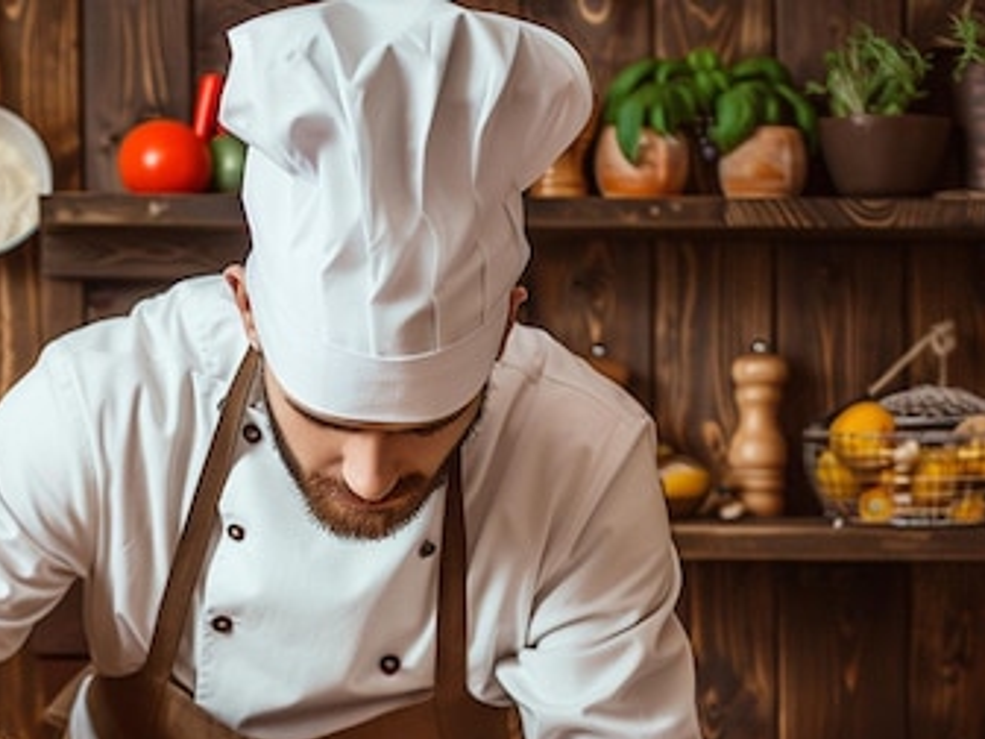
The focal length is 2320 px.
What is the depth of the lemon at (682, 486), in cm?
374.2
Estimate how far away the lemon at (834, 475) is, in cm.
368.0
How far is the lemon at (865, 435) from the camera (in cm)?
363.7
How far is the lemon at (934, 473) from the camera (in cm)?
360.7
